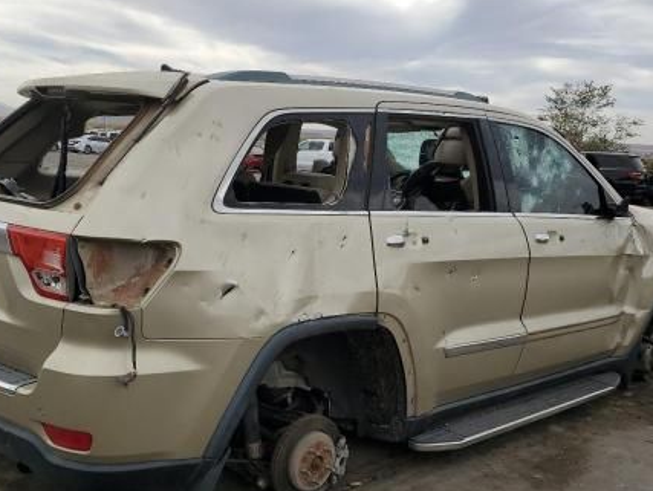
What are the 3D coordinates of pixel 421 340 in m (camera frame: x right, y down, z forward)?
(0.42, 0.42, 3.34)

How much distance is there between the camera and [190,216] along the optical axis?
8.56ft

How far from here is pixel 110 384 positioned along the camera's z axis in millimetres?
2444

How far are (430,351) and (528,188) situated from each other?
46.5 inches

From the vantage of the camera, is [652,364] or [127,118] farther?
[652,364]

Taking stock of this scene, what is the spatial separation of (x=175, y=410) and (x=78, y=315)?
46 centimetres

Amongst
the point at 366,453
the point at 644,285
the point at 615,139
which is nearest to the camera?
the point at 366,453

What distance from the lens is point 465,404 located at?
372 centimetres

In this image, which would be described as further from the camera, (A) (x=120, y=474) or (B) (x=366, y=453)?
(B) (x=366, y=453)

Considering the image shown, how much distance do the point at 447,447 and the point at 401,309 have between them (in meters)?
0.74

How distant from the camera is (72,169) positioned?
311 centimetres

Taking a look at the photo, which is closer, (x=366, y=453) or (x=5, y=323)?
(x=5, y=323)

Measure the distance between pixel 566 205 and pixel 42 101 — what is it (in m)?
2.79

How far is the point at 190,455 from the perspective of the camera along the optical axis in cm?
267

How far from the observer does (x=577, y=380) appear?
14.9 ft

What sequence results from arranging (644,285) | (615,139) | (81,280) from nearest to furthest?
(81,280), (644,285), (615,139)

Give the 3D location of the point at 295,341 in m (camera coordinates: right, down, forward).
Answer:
(-0.12, 0.36, 2.86)

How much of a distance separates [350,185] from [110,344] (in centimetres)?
123

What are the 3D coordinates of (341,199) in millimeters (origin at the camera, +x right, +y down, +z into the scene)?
(63, -188, 3154)

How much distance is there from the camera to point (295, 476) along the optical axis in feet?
10.4

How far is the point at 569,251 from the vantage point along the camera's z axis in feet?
13.6

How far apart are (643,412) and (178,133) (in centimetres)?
362

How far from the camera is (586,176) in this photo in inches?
176
